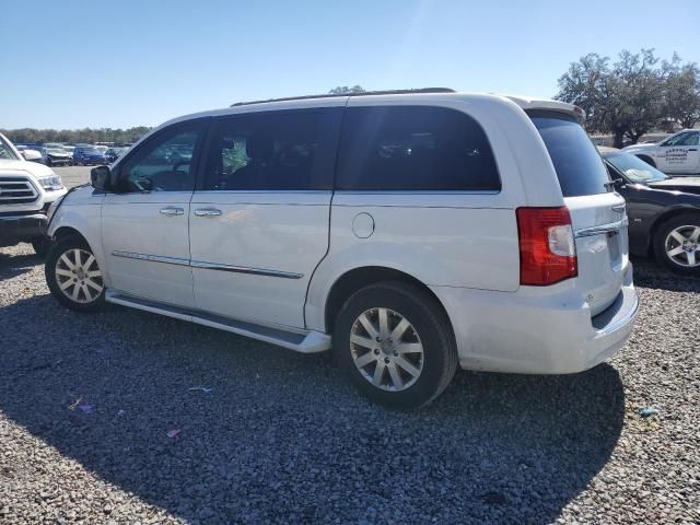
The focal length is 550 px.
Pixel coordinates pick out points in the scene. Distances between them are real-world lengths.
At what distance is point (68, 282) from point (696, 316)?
6.09 meters

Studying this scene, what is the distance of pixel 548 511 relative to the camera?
2.57m

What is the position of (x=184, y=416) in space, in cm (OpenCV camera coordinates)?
(-105, 97, 349)

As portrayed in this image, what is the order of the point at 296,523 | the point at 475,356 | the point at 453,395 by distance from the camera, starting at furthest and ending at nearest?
the point at 453,395 → the point at 475,356 → the point at 296,523

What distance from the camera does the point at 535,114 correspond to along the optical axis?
130 inches

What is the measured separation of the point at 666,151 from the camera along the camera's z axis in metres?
17.5

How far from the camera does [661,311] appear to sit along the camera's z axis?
5.47 m

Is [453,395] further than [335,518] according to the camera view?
Yes

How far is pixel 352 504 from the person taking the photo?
8.64 feet

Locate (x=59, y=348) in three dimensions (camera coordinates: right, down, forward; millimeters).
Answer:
(-2435, 720, 4637)

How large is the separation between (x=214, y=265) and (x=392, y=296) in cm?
153

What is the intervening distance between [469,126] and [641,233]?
510 centimetres

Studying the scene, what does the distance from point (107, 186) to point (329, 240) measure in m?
2.48

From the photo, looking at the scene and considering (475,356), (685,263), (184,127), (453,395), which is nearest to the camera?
(475,356)

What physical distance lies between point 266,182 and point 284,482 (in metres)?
2.04

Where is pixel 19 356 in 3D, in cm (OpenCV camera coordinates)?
(-268, 76, 448)

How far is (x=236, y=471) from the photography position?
2.89 meters

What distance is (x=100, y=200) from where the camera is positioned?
198 inches

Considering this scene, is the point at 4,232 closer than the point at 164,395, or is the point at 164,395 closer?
the point at 164,395

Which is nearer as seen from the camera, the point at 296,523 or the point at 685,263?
the point at 296,523

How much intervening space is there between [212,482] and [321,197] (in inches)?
70.6

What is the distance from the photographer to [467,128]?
10.3 feet

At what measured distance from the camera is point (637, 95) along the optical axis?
40188 millimetres
